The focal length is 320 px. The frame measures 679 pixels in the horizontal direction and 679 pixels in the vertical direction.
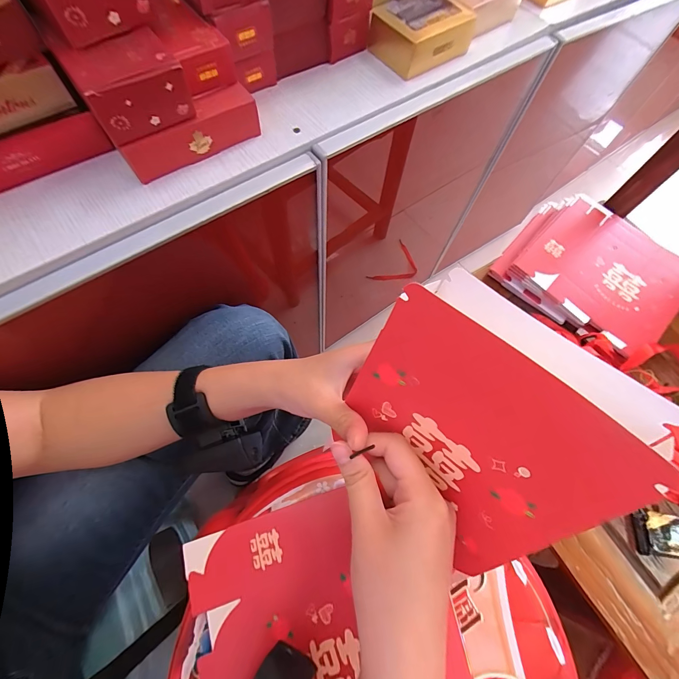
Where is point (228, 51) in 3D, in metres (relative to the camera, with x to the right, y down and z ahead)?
(-0.095, -0.246, 0.277)

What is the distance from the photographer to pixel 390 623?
15.2cm

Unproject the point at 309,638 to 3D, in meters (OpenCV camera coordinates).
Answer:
(-0.021, 0.207, 0.226)

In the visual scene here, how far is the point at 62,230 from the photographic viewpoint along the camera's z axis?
0.264 meters

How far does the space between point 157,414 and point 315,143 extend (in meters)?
0.295

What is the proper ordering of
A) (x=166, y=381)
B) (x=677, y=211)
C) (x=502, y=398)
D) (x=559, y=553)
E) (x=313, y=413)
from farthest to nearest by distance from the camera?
1. (x=677, y=211)
2. (x=559, y=553)
3. (x=166, y=381)
4. (x=313, y=413)
5. (x=502, y=398)

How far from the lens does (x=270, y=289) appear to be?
85.3 cm

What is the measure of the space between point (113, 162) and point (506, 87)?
103.3 centimetres

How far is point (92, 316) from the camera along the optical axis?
0.329m

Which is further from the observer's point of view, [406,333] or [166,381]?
[166,381]

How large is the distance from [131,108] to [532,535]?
1.231ft

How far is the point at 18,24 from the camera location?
0.730 feet

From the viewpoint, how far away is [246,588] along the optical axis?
0.766ft

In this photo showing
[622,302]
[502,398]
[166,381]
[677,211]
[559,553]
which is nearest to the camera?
[502,398]

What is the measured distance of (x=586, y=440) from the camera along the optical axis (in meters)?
0.135

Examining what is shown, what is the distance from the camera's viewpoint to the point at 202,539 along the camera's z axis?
0.804ft

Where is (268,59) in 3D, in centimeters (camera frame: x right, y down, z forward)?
(-6.9, -27.3, 31.7)

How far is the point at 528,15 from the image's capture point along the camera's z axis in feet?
1.424

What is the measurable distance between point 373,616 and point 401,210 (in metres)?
1.063

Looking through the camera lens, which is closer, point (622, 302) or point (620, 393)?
point (620, 393)

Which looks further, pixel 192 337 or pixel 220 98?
pixel 192 337

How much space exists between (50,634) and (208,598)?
0.255 meters

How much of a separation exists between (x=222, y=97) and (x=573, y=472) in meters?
0.368
